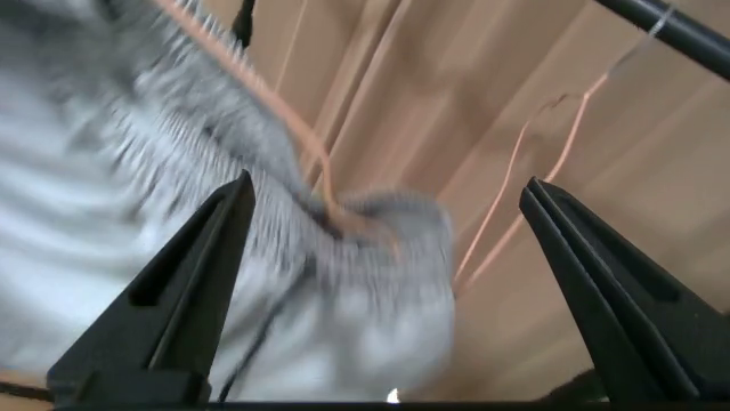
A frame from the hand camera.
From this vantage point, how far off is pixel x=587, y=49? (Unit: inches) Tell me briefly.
From the lens, pixel x=587, y=49 is about 18.9 inches away.
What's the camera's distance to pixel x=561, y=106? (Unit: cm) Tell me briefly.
The depth of pixel x=561, y=106 is 52.9 centimetres.
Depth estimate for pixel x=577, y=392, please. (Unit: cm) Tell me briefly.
Pixel x=577, y=392 sits 42.8 centimetres from the camera.
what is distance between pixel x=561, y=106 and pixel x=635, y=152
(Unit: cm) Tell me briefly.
Pixel x=561, y=106 and pixel x=635, y=152 sit about 11.6 centimetres from each other.
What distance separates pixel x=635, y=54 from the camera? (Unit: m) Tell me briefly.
Looking through the camera, pixel x=635, y=54 is about 0.457 metres away.
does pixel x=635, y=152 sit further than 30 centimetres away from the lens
Yes
